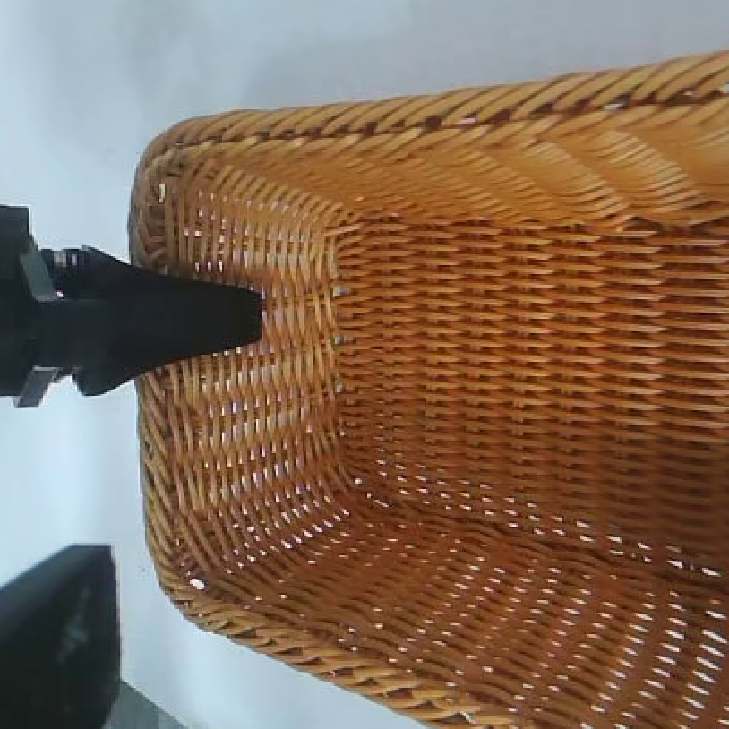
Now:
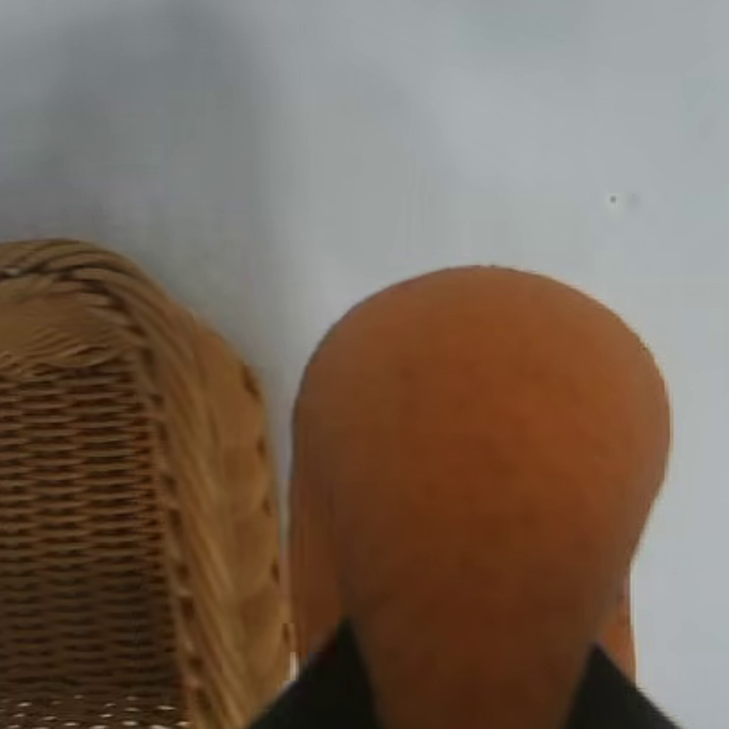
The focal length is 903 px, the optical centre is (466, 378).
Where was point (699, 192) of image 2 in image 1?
out of view
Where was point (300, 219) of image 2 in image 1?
out of view
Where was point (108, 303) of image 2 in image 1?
out of view
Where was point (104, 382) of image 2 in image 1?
[711, 243]
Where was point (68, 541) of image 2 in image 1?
[631, 412]
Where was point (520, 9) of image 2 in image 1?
out of view
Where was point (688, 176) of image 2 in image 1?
out of view
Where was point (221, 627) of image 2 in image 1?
out of view
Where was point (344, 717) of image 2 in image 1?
on the gripper
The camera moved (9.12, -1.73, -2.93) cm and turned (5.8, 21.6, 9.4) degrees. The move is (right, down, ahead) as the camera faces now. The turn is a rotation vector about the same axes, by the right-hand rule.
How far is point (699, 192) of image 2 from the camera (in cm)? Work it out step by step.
Same point in image 1: out of view, so can't triangulate
Depth by eye ~ 27.7 cm
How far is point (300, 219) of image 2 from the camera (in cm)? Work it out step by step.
Same point in image 1: out of view, so can't triangulate
Depth by eye ~ 31.1 cm
